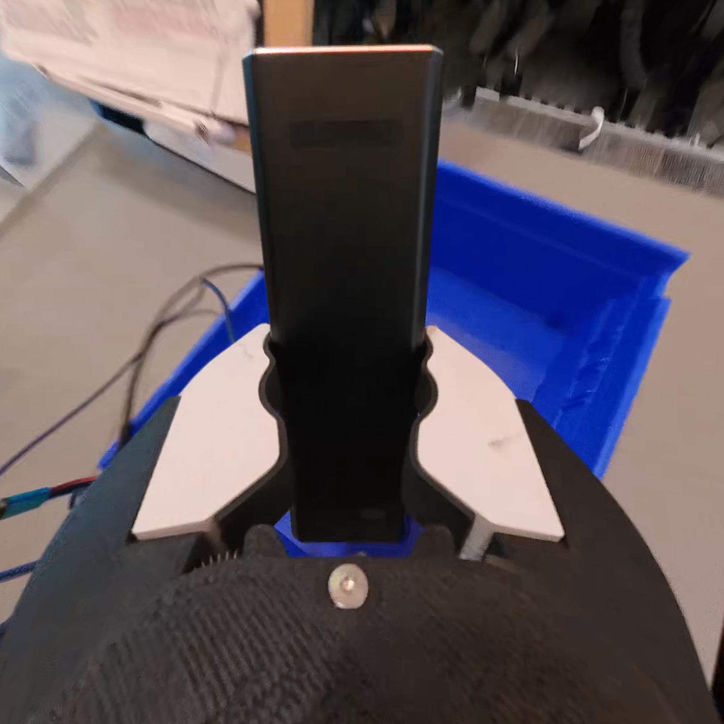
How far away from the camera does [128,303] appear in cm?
32.7

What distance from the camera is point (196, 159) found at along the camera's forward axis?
0.382m

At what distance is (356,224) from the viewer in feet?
0.301

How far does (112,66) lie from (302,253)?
335 millimetres

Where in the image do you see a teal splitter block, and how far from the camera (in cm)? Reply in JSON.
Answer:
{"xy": [30, 497], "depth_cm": 26.6}

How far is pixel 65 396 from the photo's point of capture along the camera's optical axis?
29.8 centimetres

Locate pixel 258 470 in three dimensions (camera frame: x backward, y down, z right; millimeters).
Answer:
(-71, 23, -22)

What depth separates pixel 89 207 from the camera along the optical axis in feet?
1.219

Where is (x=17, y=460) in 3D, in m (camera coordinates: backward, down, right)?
(-0.281, 0.084, -0.296)

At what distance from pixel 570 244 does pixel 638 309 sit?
58 mm

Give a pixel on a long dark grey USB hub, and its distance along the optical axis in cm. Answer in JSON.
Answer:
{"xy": [342, 190], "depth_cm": 8.8}

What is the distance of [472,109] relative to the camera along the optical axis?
1.358 meters

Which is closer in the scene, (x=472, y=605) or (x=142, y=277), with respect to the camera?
(x=472, y=605)

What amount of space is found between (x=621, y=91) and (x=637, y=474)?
163.8cm

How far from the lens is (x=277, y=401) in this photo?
0.106 metres

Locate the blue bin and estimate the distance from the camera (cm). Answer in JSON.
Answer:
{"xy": [592, 322], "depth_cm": 25.5}

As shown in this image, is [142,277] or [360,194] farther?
[142,277]

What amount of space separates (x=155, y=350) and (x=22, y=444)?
133 millimetres

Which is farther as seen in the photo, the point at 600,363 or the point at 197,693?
the point at 600,363

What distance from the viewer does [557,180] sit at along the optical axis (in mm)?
351
